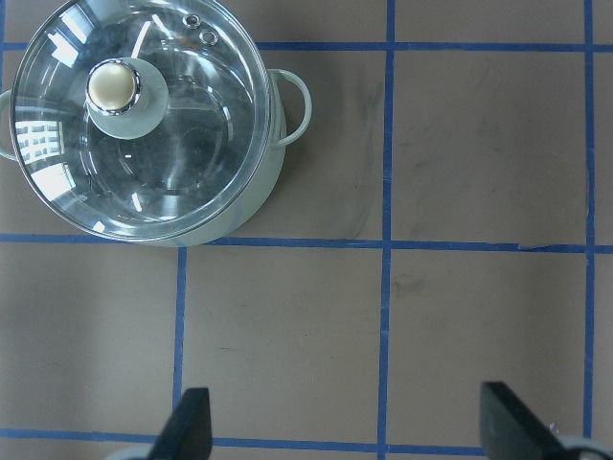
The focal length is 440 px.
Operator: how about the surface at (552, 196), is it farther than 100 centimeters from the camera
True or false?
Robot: False
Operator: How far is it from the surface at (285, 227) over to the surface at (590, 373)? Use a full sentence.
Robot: Between the surface at (285, 227) and the surface at (590, 373), the distance is 39.1 centimeters.
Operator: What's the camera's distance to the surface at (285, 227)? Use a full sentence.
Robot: Along the camera's viewing axis, the surface at (285, 227) is 52.6 centimeters out.
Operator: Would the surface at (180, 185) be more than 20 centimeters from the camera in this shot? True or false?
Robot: True
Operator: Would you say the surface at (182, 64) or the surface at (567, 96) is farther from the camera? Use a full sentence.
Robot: Comparing how far the surface at (182, 64) and the surface at (567, 96) are from the camera, the farther is the surface at (567, 96).
